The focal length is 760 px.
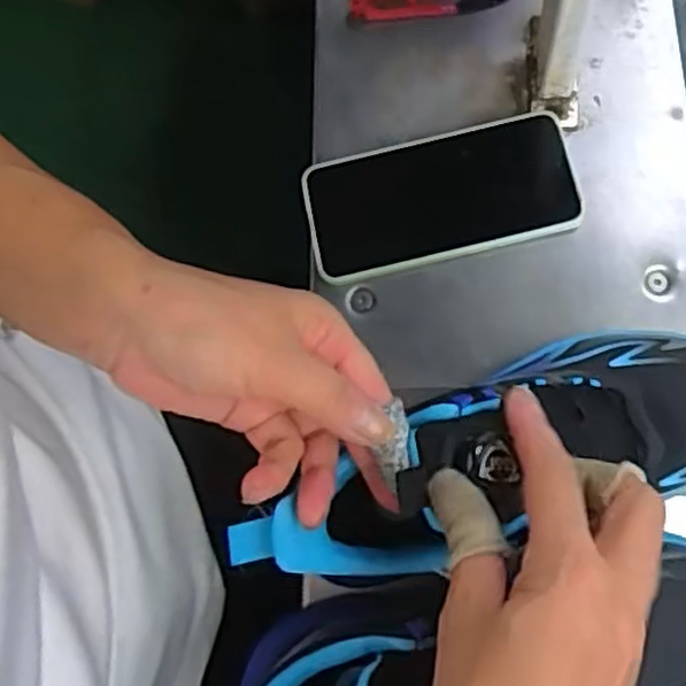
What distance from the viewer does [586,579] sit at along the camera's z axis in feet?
0.83

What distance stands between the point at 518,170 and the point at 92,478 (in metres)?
0.28

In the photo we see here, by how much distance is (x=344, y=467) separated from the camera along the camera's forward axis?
0.36 m

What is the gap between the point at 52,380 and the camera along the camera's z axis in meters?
0.39

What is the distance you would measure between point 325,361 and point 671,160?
0.27m

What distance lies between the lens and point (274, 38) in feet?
4.07

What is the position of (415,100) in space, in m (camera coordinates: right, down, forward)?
(0.046, -0.154, 0.468)

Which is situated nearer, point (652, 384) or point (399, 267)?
point (652, 384)

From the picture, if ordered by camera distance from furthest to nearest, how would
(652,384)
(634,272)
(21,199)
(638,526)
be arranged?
(634,272) → (652,384) → (21,199) → (638,526)

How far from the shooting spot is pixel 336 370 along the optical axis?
1.038ft

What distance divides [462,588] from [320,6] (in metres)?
0.39

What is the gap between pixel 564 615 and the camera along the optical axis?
0.25 metres

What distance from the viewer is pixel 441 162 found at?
1.462 ft

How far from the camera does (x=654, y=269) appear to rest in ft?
1.40

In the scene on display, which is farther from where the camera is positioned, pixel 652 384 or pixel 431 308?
pixel 431 308

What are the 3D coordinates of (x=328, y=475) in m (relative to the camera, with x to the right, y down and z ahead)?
(-0.004, 0.052, 0.330)

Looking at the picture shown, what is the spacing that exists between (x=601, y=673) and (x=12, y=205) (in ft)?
0.87

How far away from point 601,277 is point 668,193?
66 millimetres

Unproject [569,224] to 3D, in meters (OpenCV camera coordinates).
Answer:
(0.134, -0.069, 0.433)

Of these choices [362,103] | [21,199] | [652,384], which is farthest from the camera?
[362,103]

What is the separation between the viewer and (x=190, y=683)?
0.44m

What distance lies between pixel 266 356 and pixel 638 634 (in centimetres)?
16.0

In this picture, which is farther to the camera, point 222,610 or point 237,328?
point 222,610
